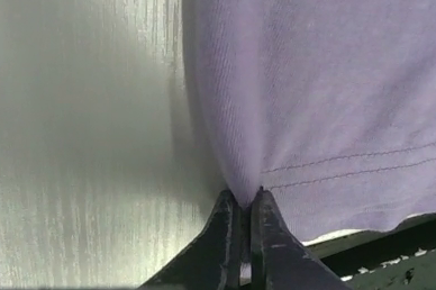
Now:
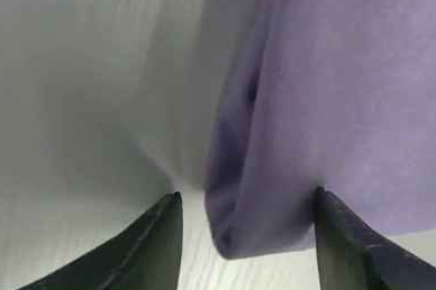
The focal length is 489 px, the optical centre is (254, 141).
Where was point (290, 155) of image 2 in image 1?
moved
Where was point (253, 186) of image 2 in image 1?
moved
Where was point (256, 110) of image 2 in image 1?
moved
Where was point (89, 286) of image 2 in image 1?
on the gripper
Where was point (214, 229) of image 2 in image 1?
moved
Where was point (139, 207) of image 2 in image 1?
moved
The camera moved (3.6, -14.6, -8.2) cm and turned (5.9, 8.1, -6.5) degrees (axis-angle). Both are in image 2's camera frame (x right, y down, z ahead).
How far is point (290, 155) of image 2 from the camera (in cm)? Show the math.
Match in image 1: it moved, so can't triangulate
Estimated depth ~ 14.5 cm
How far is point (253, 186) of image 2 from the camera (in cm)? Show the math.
Match in image 1: it moved, so can't triangulate
Estimated depth ~ 14.2 cm
